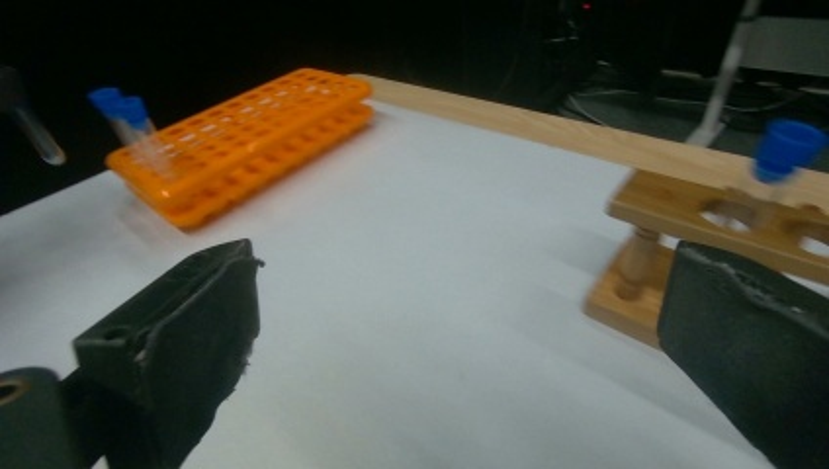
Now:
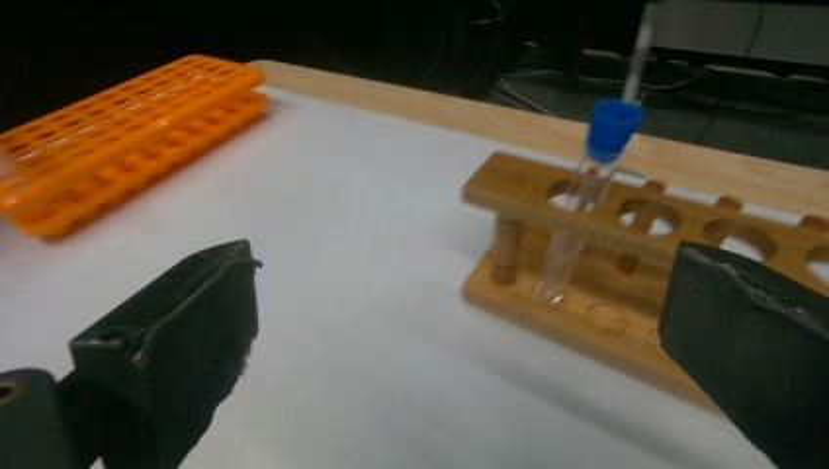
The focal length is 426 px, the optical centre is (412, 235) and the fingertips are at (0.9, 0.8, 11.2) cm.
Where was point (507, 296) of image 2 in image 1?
[632, 310]
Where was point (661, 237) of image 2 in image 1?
[821, 256]
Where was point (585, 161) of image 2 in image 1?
[742, 181]
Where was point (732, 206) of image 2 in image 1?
out of view
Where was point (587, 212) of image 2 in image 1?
[740, 230]
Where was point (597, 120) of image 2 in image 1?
[773, 142]
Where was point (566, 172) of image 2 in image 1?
[718, 192]
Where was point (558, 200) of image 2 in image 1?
[706, 218]
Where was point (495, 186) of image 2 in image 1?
[643, 202]
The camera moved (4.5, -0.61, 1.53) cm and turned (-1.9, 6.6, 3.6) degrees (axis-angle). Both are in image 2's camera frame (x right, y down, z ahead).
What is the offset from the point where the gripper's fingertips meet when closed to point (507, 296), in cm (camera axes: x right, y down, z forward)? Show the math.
Match in image 1: (632, 310)
Lens distortion: small
Corrected for the turn = (632, 310) rotated by (1.9, -6.6, -3.6) degrees = (576, 280)
Shift in x = 576 - 507 = 69 px
Pixels from centre = 576 - 412 = 164 px
Depth = (focal length * move right - pixels from centre * move ahead) / shift = (426 * 4.5 - 164 * 1.53) / 69 = (1917 - 250.92) / 69 = 1666.08 / 69 = 24.1 cm
Right of the camera = (x - centre x) * depth / focal length = (507 - 412) * 24.1 / 426 = 5.4 cm
Down from the camera = (y - centre y) * depth / focal length = (296 - 235) * 24.1 / 426 = 3.5 cm
Offset = (right, down, depth) - fingertips = (5.4, 3.5, 24.1) - (0.9, 0.8, 11.2) = (4.5, 2.7, 12.9) cm
Between the fingers? no
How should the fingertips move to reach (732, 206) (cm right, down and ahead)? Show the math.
Match in image 1: out of view, so can't triangulate
Estimated depth ~ 18.4 cm
Right of the camera ~ 14.0 cm
Down from the camera ~ -1.3 cm
Offset = (right, down, depth) - fingertips = (14.0, -1.3, 18.4) - (0.9, 0.8, 11.2) = (13.1, -2.1, 7.2) cm
Between the fingers? no
